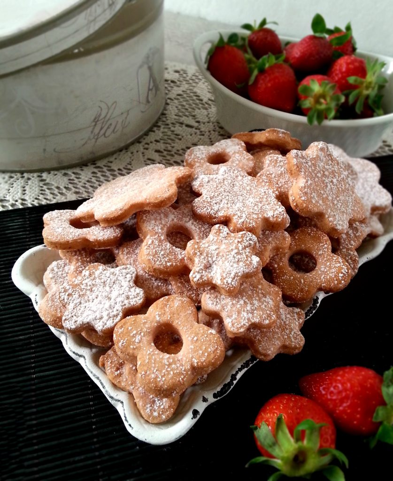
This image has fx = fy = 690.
Judging by the image, how wide do you think the fresh strawberry @ (296, 437) is? 3.7 cm
Do you think the fresh strawberry @ (296, 437) or the flower-shaped cookie @ (134, 194) is closer to the camera? the fresh strawberry
Next, the distance between the fresh strawberry @ (296, 437) and the stack of cookies @ (207, 259). 8.9 cm
Give an estimate of the overall length of the flower-shaped cookie @ (134, 194). 6.1 cm
How much distance separates the camera from the stack of cookies @ (207, 259)? 32.4 cm
